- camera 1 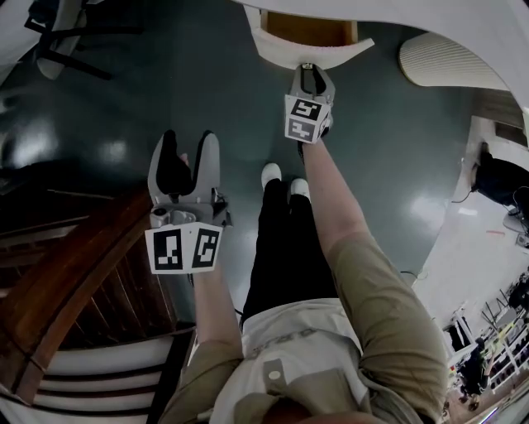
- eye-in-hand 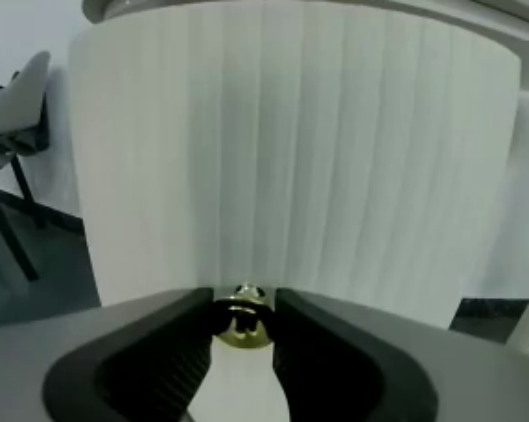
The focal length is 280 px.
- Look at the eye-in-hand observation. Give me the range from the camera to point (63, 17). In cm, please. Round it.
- The camera is 72 cm from point (63, 17).
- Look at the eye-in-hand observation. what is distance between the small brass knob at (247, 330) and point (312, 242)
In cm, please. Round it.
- Roughly 4 cm in a straight line.
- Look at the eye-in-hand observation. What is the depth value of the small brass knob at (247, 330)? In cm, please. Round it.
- It's about 11 cm away.
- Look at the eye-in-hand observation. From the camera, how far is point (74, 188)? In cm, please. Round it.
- That's 100 cm.
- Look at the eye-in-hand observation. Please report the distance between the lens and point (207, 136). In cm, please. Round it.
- Depth: 10 cm.
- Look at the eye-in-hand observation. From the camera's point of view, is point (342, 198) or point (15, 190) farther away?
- I think point (15, 190).
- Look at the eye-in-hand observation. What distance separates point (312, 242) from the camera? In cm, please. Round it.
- Roughly 11 cm from the viewpoint.
